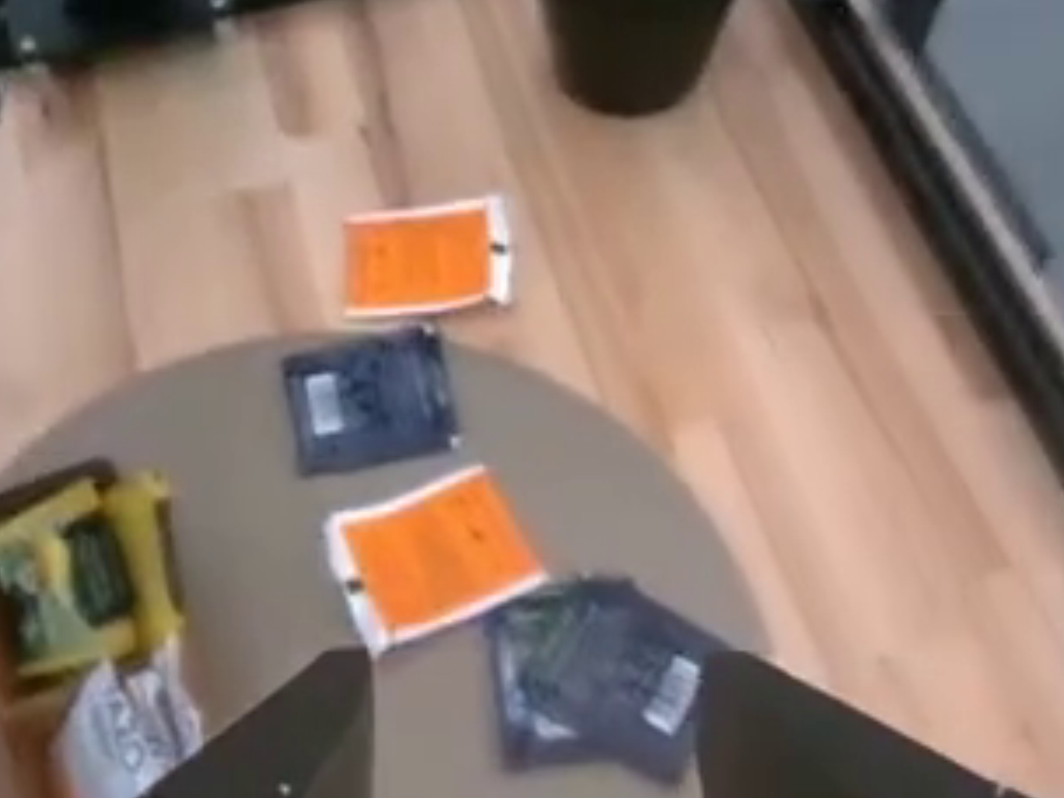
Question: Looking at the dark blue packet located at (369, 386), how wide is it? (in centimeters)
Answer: 7.4 cm

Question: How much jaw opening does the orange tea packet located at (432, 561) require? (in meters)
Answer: 0.078 m

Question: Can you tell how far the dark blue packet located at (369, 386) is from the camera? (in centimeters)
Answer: 52.5 cm

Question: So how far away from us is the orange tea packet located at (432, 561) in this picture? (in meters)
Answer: 0.483 m

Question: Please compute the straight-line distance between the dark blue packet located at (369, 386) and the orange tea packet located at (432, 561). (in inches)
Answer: 3.7 in

